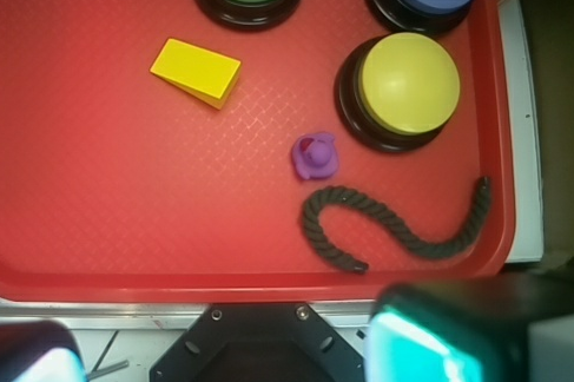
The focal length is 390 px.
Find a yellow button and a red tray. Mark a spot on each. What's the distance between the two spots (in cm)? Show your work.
Yellow button: at (408, 76), depth ≈ 24.8 cm
Red tray: at (106, 188), depth ≈ 28.4 cm
Gap across the image ≈ 21.8 cm
Depth gap = 28.4 − 24.8 = 3.6 cm
Straight-line distance = √(gap across the image² + depth gap²) = √(21.8² + 3.6²) = 22.1 cm
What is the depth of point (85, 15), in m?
0.290
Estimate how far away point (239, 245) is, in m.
0.282
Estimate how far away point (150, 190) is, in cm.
28.4
